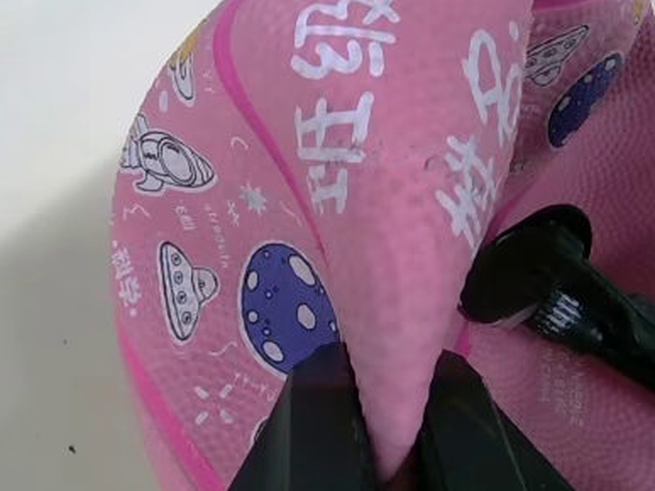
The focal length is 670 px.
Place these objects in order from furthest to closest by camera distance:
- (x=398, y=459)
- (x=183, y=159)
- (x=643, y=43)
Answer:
(x=643, y=43)
(x=183, y=159)
(x=398, y=459)

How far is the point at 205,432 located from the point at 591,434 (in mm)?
79

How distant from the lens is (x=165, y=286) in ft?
0.417

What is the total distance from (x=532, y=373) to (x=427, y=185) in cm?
8.9

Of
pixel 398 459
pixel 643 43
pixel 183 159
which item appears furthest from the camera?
pixel 643 43

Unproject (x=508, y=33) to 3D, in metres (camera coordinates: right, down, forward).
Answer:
(0.022, -0.026, 0.085)

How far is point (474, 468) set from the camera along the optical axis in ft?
0.205

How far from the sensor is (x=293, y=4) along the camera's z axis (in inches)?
3.37

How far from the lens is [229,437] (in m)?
0.118

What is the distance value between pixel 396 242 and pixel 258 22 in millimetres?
38

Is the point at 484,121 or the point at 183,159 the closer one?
the point at 484,121

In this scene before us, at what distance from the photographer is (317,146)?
0.077 m

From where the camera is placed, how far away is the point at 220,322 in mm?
120

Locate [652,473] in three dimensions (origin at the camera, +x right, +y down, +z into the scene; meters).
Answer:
(0.063, 0.044, 0.128)

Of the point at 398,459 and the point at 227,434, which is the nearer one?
the point at 398,459

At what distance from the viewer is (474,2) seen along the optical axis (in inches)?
3.25

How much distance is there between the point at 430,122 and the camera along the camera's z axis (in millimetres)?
74

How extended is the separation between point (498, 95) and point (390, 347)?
1.34 inches

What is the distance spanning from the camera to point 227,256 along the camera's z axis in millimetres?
117

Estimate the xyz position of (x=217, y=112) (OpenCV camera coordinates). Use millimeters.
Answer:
(-17, -21, 106)

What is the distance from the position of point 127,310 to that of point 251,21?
67mm

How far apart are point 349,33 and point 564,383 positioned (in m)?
0.098
